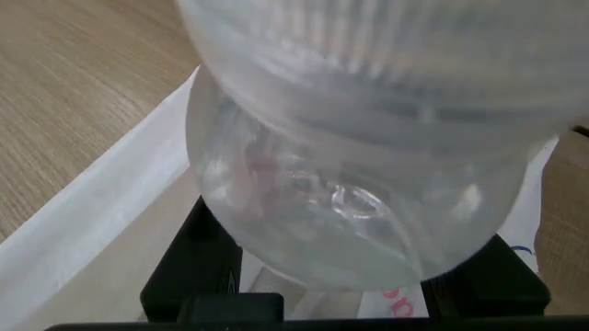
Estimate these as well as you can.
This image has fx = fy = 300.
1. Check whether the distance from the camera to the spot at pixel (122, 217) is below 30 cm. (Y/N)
Y
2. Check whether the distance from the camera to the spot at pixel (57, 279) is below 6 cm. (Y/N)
N
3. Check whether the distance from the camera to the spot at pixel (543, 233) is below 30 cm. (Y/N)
Y
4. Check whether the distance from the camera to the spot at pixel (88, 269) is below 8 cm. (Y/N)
N
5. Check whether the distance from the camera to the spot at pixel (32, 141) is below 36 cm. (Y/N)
Y
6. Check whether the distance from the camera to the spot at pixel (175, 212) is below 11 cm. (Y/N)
N
